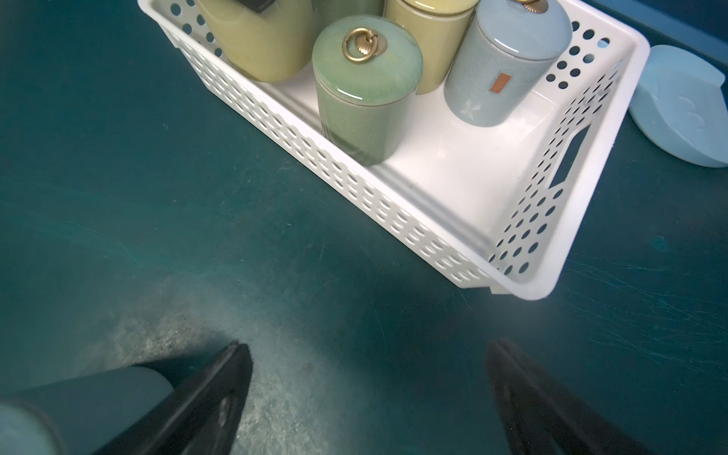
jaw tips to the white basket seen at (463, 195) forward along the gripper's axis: 7.0 inches
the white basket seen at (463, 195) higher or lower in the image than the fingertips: higher
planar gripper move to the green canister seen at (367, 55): 0.0 inches to the right, 4.0 inches up
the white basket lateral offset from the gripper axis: 3.9 inches to the right
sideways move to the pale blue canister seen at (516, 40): 4.7 inches to the right
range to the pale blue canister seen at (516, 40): 8.0 inches
